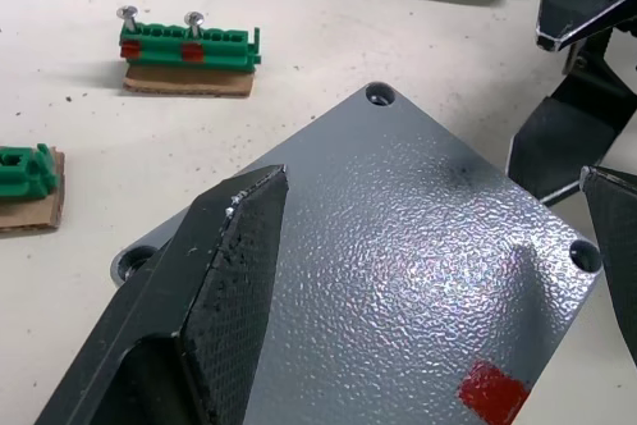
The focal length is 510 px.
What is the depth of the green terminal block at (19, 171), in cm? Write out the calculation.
Physical size ≈ 1.4 cm
Edge pixels: (19, 147), (19, 197)
Size in pixels = 197 - 147 = 50 px
Distance = focal length * physical size / size in pixels = 510 * 1.4 / 50 = 14.3 cm
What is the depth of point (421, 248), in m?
0.107
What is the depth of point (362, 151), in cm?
11.8
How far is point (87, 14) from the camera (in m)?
0.205
